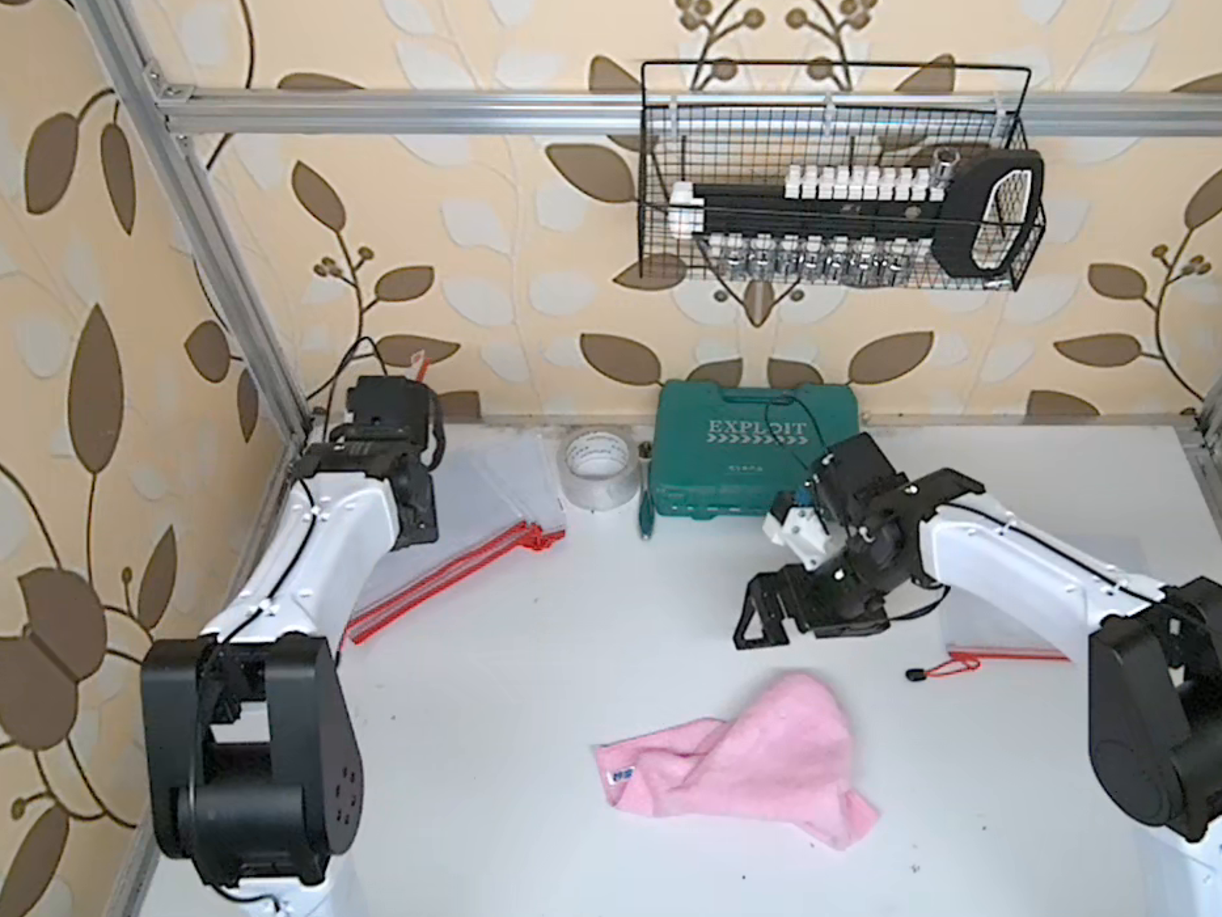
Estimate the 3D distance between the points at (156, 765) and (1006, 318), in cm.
98.0
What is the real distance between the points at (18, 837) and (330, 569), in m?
0.455
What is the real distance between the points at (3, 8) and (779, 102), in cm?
65.1
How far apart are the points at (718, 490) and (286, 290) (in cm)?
55.0
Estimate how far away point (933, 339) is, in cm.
117.1
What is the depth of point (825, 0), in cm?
86.6
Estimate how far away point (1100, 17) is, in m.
0.878
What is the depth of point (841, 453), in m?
0.812
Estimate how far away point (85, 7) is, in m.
0.845
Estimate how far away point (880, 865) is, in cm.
90.3
